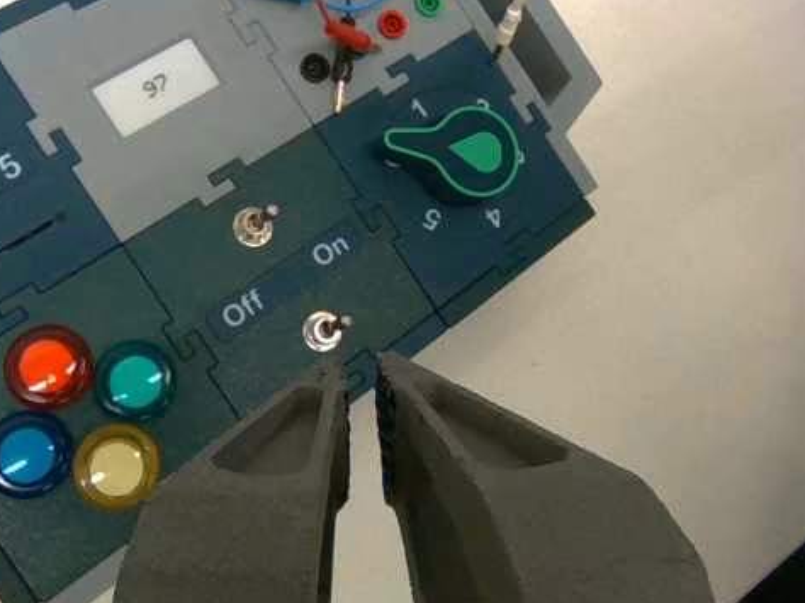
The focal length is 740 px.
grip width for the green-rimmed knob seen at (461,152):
5.0 cm
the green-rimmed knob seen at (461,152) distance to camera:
32.8 cm
